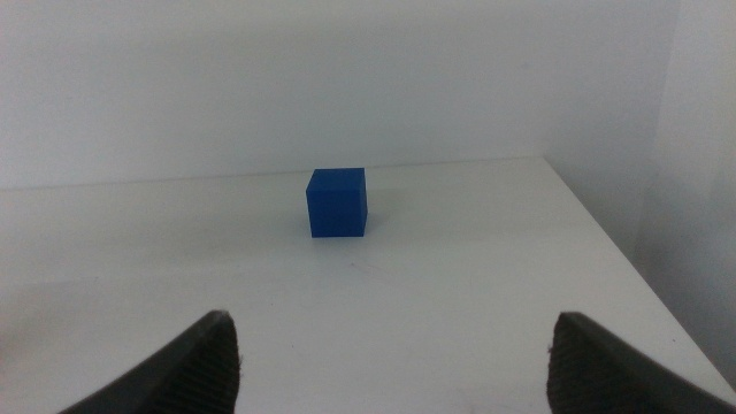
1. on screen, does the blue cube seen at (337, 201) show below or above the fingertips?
above
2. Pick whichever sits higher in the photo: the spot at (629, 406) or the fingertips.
the fingertips
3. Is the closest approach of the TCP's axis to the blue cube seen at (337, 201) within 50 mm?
no
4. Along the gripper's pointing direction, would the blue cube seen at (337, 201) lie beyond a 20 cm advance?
yes
